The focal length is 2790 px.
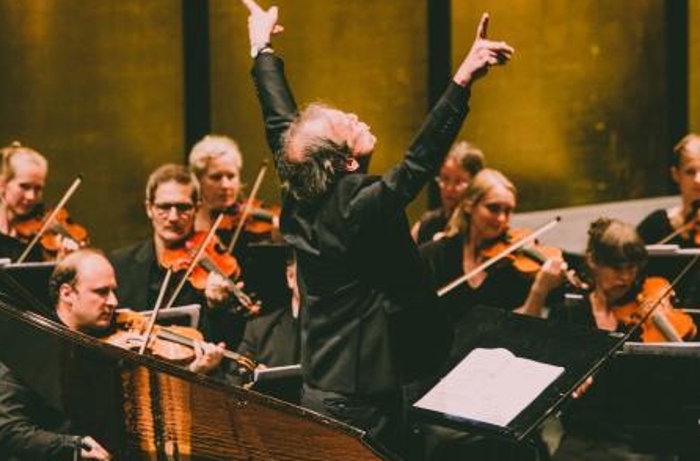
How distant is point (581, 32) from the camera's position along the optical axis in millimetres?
15251

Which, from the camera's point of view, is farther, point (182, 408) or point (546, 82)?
point (546, 82)

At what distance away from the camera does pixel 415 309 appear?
658 cm

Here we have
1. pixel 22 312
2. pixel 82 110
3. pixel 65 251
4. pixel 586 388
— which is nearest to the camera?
pixel 22 312

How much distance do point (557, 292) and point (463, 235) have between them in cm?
48

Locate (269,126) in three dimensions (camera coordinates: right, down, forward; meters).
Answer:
(-0.21, -0.27, 7.29)

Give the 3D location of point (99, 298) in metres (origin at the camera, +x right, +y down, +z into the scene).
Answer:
(-0.70, 0.19, 7.80)

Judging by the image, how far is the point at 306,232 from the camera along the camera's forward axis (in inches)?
267

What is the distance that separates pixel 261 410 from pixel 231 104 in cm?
926

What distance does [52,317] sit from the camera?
17.7ft

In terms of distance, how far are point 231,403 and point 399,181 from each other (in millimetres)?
1518

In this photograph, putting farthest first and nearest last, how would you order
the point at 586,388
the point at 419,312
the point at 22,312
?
the point at 586,388 > the point at 419,312 > the point at 22,312

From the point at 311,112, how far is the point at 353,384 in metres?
0.68

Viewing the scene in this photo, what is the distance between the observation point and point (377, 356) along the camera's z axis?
6676 millimetres

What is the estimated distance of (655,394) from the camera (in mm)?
7572

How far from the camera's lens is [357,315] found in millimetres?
6694

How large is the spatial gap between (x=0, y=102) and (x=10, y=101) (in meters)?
0.06

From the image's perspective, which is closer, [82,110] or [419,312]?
[419,312]

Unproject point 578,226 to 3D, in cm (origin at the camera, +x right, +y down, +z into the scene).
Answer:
(119, -2, 1456)

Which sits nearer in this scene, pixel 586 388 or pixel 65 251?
pixel 586 388

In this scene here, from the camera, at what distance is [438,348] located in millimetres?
6669

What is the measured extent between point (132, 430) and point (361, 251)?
3.73 ft

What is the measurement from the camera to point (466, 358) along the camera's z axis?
273 inches
